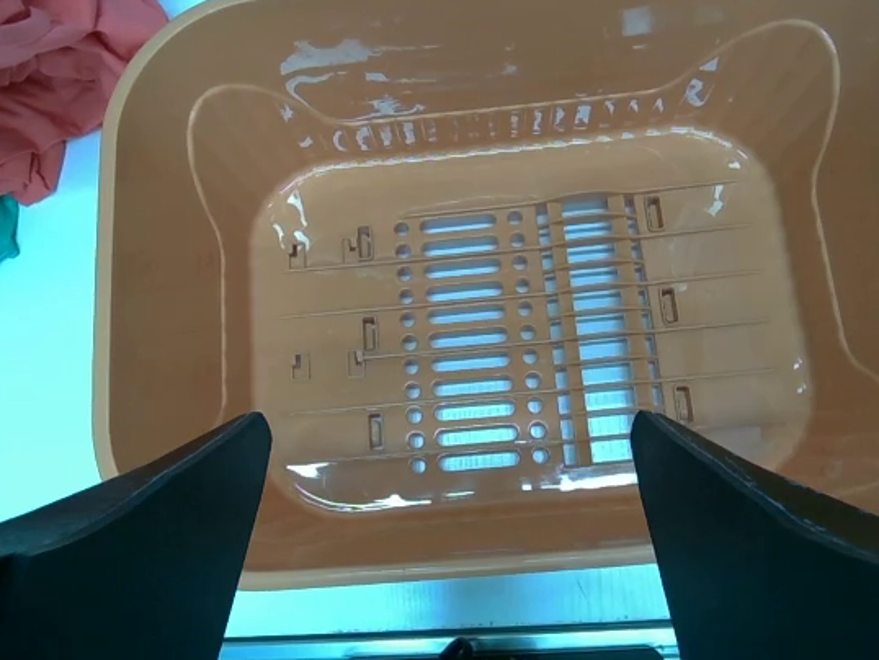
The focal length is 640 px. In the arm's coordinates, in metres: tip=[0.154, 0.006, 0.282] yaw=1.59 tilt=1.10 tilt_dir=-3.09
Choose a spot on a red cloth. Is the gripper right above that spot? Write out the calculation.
Red cloth: pixel (35, 36)
Where the gripper would land: (475, 472)
Error right in the image ≈ -0.255 m
Error up in the image ≈ 0.249 m
Image right, in the arm's axes = (cos(yaw), sin(yaw)) = (cos(1.59), sin(1.59)) = (-0.019, 1.000)
Image up, in the arm's axes = (-sin(yaw), cos(yaw)) = (-1.000, -0.019)
Move = error right × image right + error up × image up = -0.255 × (-0.019, 1.000) + 0.249 × (-1.000, -0.019) = (-0.244, -0.260) m
Goal = tip + move = (0.154, 0.006) + (-0.244, -0.260) = (-0.090, -0.254) m
Length of the move = √((-0.244)² + (-0.260)²) = 0.357 m
Lined up (within 0.02 m)? 0.357 ≥ 0.02, so no
